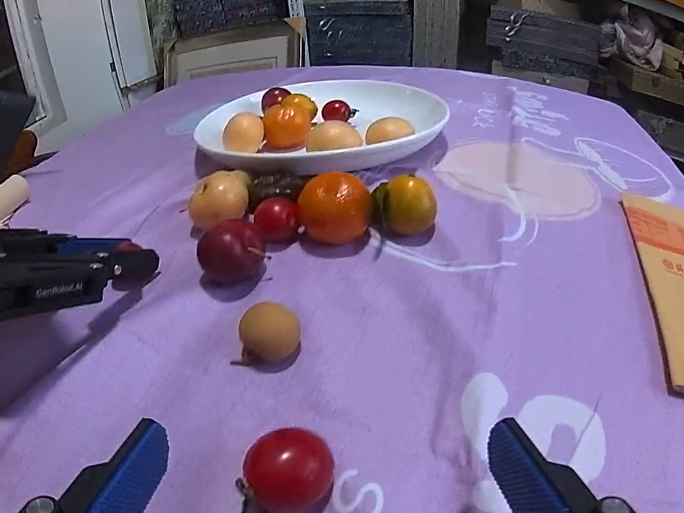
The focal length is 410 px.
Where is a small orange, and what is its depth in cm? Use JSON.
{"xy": [334, 203], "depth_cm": 23.4}
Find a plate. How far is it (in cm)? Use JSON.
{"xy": [374, 101], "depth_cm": 44.2}
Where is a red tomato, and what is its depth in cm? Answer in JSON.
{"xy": [286, 478], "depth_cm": 12.9}
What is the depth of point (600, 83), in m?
1.005
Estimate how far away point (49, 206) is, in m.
0.384
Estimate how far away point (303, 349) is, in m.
0.200
